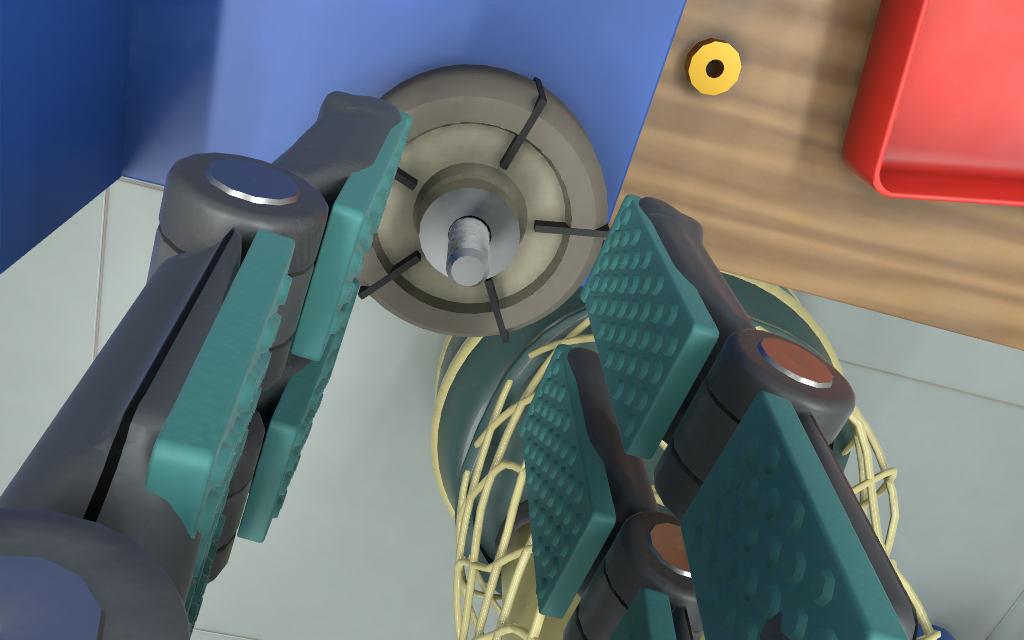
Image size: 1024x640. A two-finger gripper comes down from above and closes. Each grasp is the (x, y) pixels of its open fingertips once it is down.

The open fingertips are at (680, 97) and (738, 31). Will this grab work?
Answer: Yes

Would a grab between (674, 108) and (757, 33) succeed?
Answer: Yes

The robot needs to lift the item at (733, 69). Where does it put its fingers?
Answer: [[677, 105], [742, 23]]

